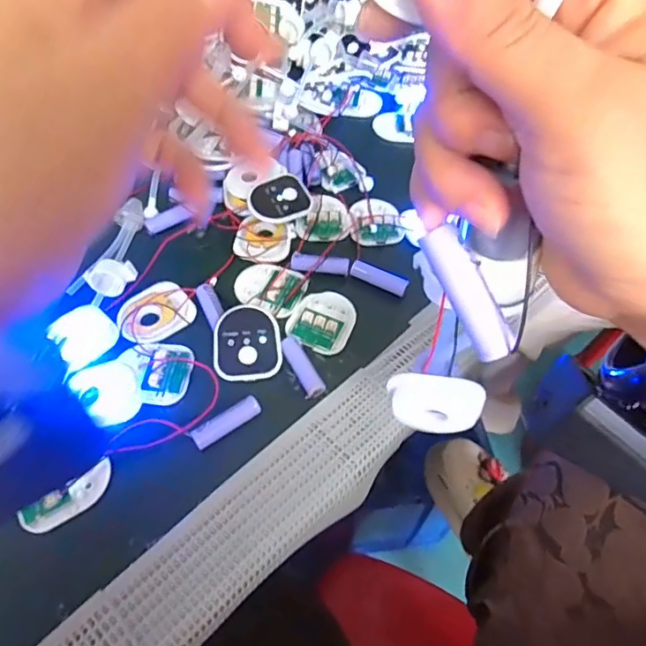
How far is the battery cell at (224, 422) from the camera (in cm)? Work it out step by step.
Edges: (194, 442), (258, 402)
Real size: about 5.3 cm
Apparent size = sqrt((258 - 194)^2 + (442 - 402)^2) = 75 px
Focal length: about 510 px
Depth = focal length * real size / apparent size = 510 * 5.3 / 75 = 36.0 cm
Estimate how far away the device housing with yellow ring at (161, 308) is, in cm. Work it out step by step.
Edges: (121, 335), (188, 296)
Real size: about 6.2 cm
Apparent size = sqrt((188 - 121)^2 + (335 - 296)^2) = 78 px
Depth = focal length * real size / apparent size = 510 * 6.2 / 78 = 40.5 cm
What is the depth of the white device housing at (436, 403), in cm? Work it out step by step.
Edges: (387, 390), (485, 401)
Real size: about 5.3 cm
Apparent size = sqrt((485 - 387)^2 + (401 - 390)^2) = 99 px
Depth = focal length * real size / apparent size = 510 * 5.3 / 99 = 27.3 cm
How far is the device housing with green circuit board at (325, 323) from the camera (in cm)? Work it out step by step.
Edges: (296, 306), (349, 338)
Real size: about 5.0 cm
Apparent size = sqrt((349 - 296)^2 + (338 - 306)^2) = 62 px
Depth = focal length * real size / apparent size = 510 * 5.0 / 62 = 41.1 cm
